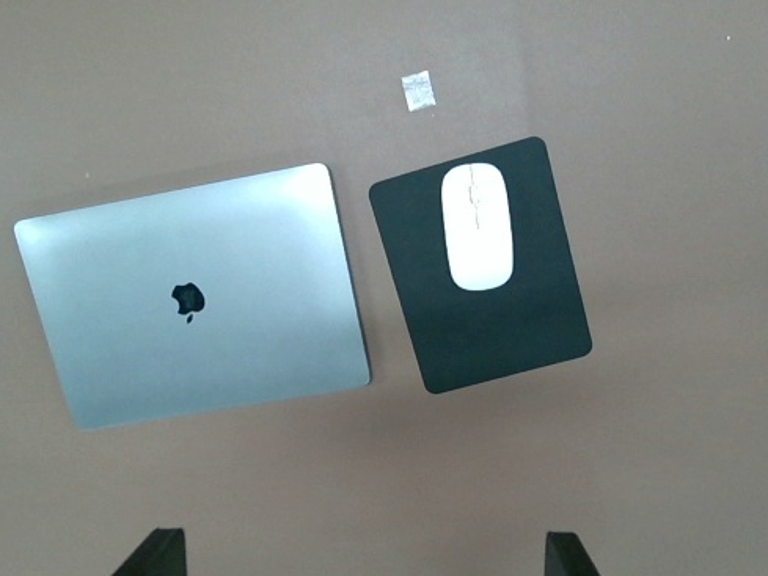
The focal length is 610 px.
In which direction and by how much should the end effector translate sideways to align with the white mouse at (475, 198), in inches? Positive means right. +2.8
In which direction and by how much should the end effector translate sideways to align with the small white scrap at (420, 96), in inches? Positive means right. +0.9
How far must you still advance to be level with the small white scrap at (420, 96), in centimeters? 38.8
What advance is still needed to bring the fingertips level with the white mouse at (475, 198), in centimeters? 39.5
